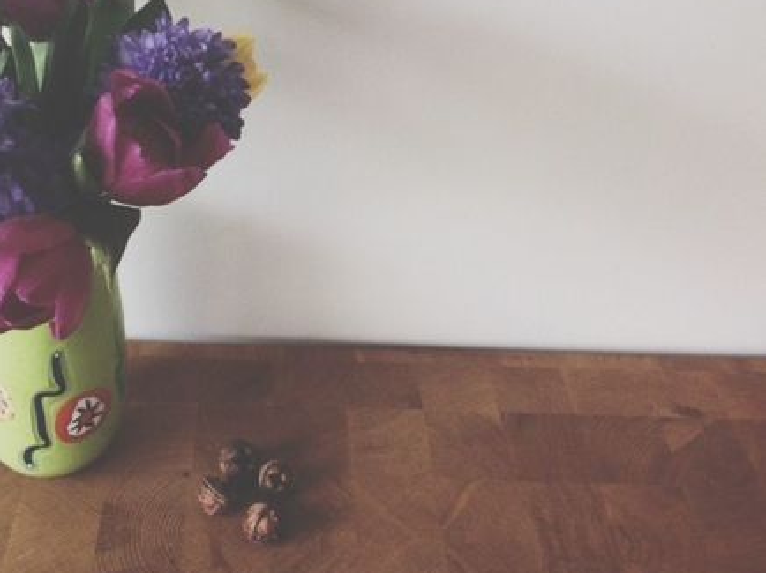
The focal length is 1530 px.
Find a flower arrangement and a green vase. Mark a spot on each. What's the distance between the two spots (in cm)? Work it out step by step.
Flower arrangement: pixel (36, 101), depth ≈ 69.4 cm
Green vase: pixel (46, 383), depth ≈ 77.2 cm
Difference in the image plane ≈ 13.6 cm
Depth difference = 77.2 - 69.4 = 7.8 cm
Distance = √(difference in the image plane² + depth difference²) = √(13.6² + 7.8²) = 15.7 cm
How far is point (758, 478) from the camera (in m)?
0.826
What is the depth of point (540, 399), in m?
0.874
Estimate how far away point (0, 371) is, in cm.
76.9
